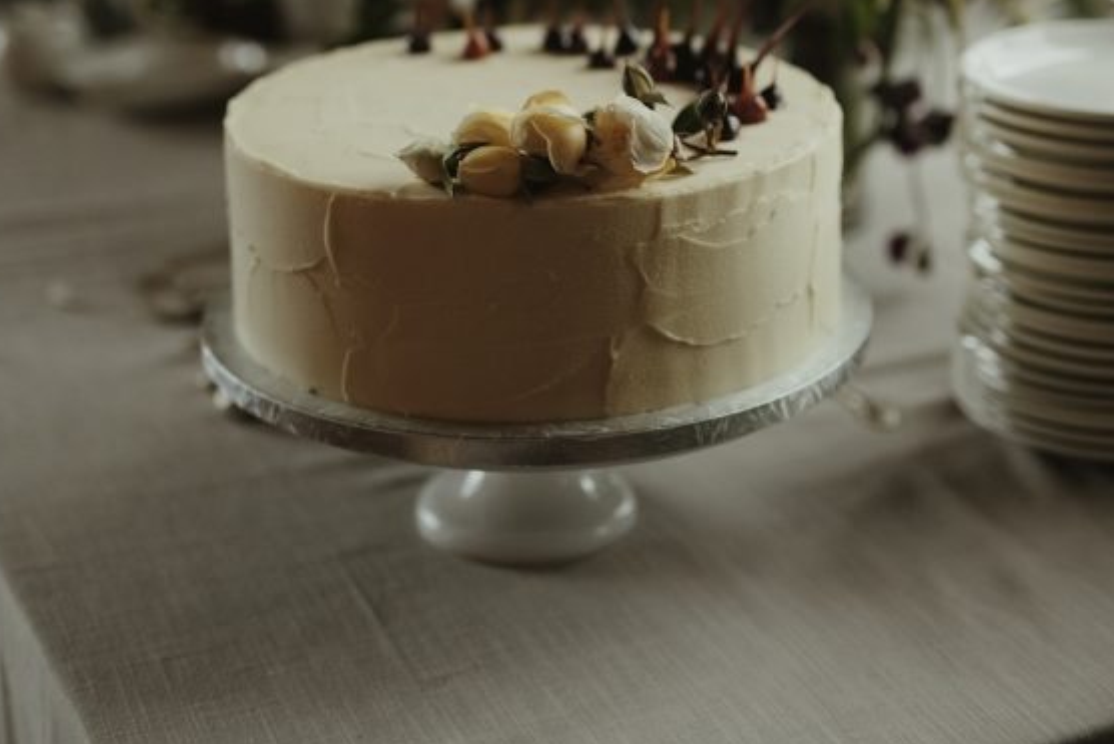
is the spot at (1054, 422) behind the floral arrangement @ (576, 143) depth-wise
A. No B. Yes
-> B
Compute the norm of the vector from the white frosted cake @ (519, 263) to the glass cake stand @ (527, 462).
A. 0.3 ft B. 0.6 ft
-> A
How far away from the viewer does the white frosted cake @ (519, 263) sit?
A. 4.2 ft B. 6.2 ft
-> A
